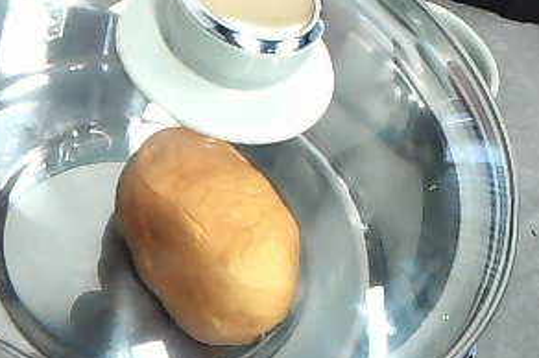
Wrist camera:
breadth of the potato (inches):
3.4
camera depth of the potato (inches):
12.3
